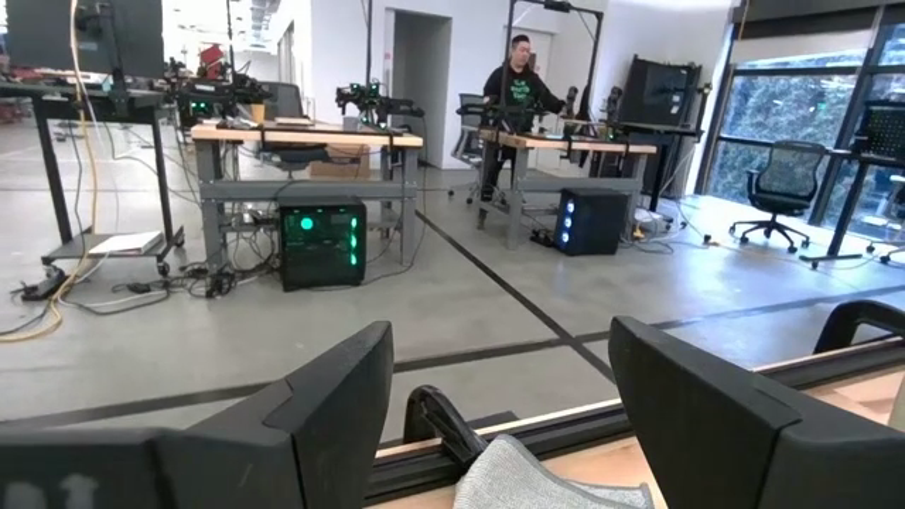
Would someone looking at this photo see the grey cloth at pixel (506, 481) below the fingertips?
yes
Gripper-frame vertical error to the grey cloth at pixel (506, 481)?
down 6.8 in
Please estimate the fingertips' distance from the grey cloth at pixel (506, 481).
8.5 in
